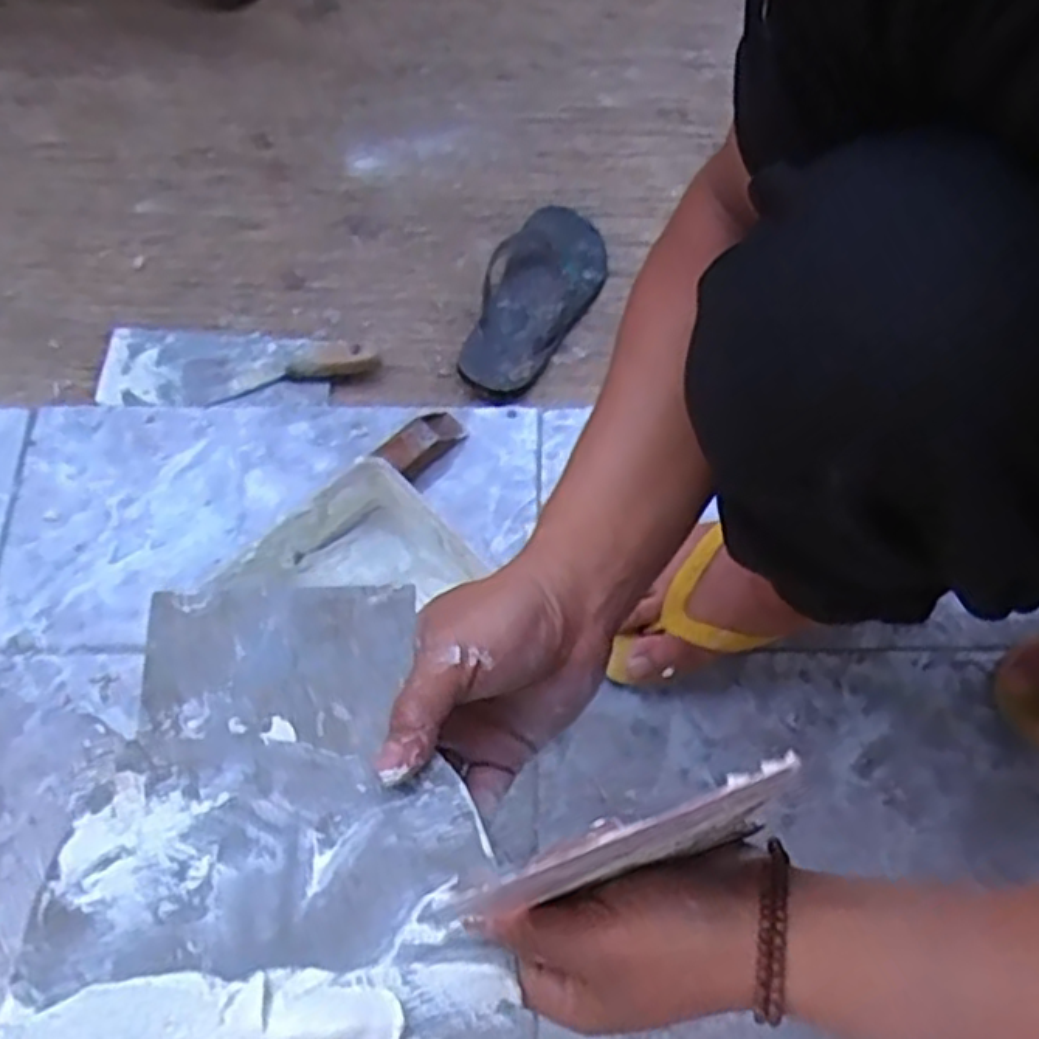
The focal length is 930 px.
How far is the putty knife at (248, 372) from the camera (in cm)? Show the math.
Opposite edges: (104, 356), (366, 356)
Actual span parallel to the image plane ≈ 22.6 cm
Span in the image = 366 - 104 = 262 px
Distance = focal length × actual span / span in the image = 930 × 22.6 / 262 = 80.2 cm
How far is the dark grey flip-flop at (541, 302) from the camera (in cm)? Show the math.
Opposite edges: (588, 219), (468, 385)
Actual span parallel to the image plane ≈ 18.4 cm
Span in the image = √((588 - 468)² + (385 - 219)²) = 205 px
Distance = focal length × actual span / span in the image = 930 × 18.4 / 205 = 83.5 cm
